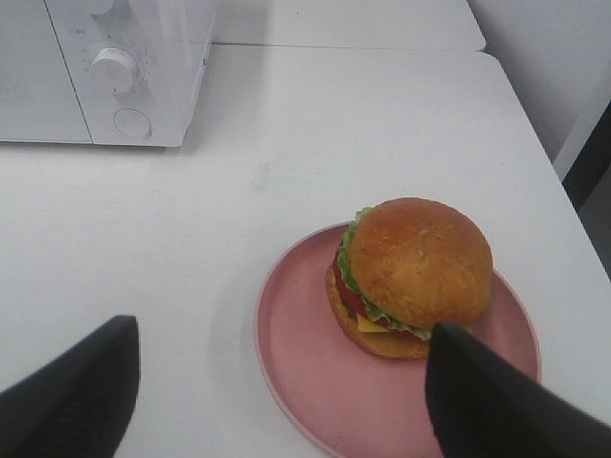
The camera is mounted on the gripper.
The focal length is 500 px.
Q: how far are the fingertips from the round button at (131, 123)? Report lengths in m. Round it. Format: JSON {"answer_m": 0.43}
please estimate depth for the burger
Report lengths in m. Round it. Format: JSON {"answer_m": 0.31}
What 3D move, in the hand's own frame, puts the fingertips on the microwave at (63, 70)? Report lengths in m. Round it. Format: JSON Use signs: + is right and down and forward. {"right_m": -0.19, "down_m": -0.04, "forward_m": 0.38}
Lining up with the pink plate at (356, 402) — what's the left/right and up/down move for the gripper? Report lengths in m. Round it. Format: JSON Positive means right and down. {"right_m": 0.05, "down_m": 0.16}
